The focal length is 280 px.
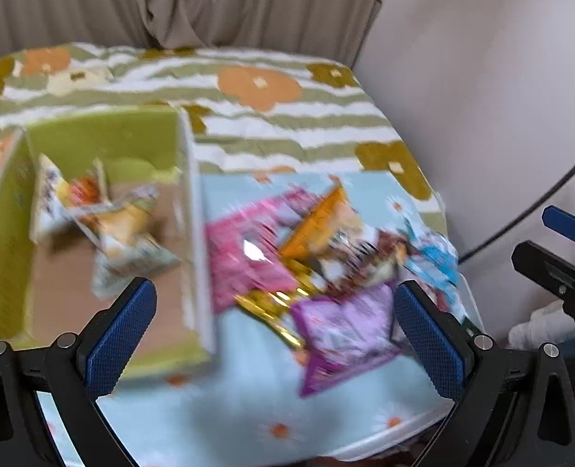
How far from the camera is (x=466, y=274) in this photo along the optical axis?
0.862 metres

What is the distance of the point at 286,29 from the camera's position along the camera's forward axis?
3.783 feet

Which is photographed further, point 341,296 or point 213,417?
point 341,296

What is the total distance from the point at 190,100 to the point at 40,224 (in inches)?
27.37

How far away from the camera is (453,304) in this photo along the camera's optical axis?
0.381 meters

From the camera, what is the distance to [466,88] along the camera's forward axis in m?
0.741

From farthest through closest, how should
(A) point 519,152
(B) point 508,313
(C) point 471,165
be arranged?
1. (C) point 471,165
2. (B) point 508,313
3. (A) point 519,152

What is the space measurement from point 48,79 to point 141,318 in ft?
3.839

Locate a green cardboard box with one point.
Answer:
(0, 251)

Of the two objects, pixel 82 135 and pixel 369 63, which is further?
pixel 369 63

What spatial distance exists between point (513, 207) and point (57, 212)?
3.459ft

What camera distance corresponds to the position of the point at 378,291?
326 millimetres

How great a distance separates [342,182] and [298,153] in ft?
1.069

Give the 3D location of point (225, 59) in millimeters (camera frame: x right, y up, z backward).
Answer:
(-256, 723, -1002)

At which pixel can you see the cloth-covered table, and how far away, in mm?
[231, 421], 266 mm

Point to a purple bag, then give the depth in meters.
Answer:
(341, 334), 0.283 meters

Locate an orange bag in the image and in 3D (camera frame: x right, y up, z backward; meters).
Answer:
[323,223], at (0.044, 0.012, -0.352)

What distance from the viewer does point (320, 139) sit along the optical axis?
862 millimetres

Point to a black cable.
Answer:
(573,169)

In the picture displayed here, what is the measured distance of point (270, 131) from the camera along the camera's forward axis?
0.815 m

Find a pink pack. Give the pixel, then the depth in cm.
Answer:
(249, 251), 31.6 cm

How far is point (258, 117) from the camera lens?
2.788 ft

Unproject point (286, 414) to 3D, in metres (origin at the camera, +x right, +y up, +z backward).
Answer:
(0.000, -0.214, -0.284)
